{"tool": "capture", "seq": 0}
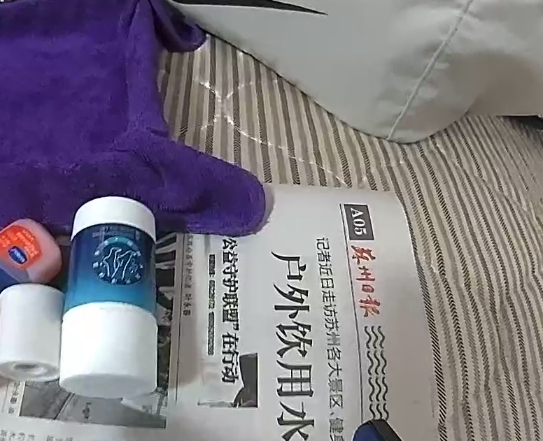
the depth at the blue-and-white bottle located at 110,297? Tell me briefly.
Approximately 14.1 cm.

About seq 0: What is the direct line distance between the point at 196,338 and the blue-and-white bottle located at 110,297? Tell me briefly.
roughly 4.6 cm

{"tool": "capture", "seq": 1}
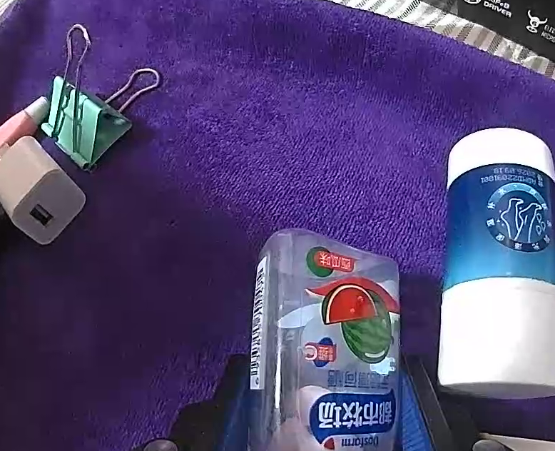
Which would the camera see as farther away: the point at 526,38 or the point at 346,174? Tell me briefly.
The point at 526,38, I'd say.

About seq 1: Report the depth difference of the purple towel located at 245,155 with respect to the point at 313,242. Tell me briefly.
5.0 cm, approximately.

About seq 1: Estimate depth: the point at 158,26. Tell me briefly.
Estimated at 18.4 cm.

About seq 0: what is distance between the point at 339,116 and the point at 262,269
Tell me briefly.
Looks like 13.7 cm.

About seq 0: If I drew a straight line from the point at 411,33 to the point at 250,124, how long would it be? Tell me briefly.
About 11.4 cm, straight-line.

